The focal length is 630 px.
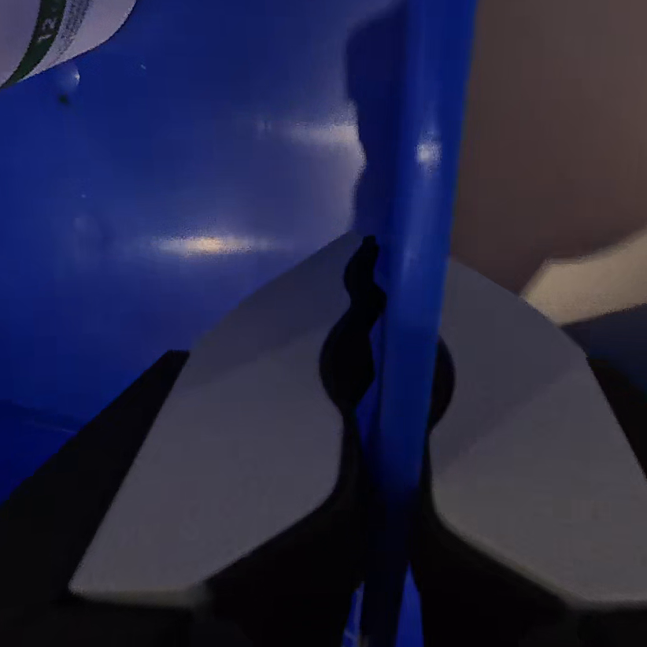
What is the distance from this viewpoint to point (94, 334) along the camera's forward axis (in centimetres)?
20.9

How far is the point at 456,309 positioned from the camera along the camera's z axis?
102 mm

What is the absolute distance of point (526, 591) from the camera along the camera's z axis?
0.063 m

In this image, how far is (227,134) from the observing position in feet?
0.531

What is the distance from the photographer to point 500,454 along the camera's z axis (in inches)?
3.03

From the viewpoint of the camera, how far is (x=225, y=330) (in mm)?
100

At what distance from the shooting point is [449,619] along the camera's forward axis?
7.4 centimetres

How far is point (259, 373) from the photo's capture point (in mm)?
91
